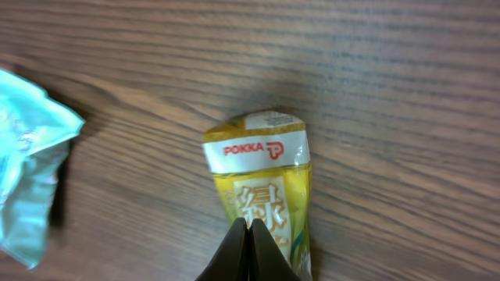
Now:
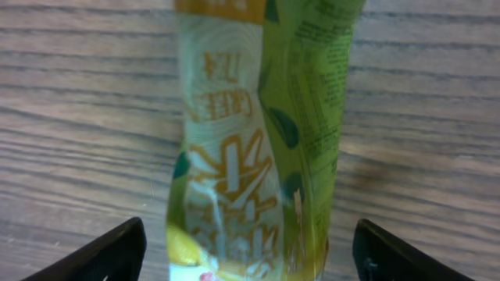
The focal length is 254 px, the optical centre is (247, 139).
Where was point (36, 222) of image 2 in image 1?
[208, 208]
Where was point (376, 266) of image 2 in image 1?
on the gripper
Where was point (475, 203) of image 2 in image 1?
out of view
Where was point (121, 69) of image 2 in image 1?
[317, 108]
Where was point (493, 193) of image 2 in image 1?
out of view
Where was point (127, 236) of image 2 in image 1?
on the gripper
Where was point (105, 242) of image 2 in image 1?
on the gripper
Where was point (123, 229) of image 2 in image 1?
on the gripper
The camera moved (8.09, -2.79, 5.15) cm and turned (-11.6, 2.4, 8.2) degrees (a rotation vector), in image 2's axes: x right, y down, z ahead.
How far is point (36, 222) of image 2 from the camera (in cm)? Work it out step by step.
Match in image 1: (208, 208)
Lens distortion: small
Without the rotation = (208, 208) rotated by (11.6, -2.4, -8.2) degrees = (205, 161)
Shift in x = 205 - 36 = 169 px
Pixels from centre = 205 - 247 = -42 px
Depth = (focal length × move right - pixels from centre × move ahead) / shift = (254 × 8.09 - (-42) × 5.15) / 169 = (2054.86 - (-216.3)) / 169 = 2271.16 / 169 = 13.4 cm
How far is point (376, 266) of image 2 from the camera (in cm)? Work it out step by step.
Match in image 1: it moves with the camera, so can't triangulate
Estimated depth ≈ 7.8 cm
